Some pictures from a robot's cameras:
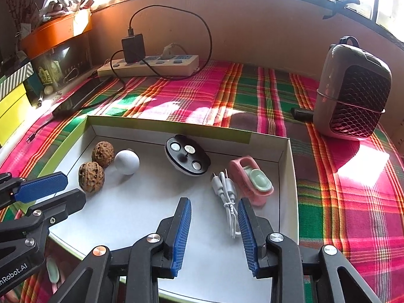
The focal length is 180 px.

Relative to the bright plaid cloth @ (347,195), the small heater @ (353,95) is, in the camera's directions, 2.2 cm to the right, 11.8 cm up and 0.4 cm forward.
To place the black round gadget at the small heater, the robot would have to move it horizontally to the right in the image.
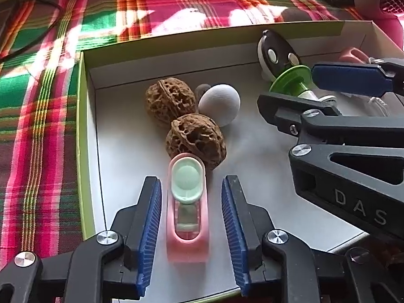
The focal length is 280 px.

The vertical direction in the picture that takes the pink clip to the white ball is up.
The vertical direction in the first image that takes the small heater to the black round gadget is down.
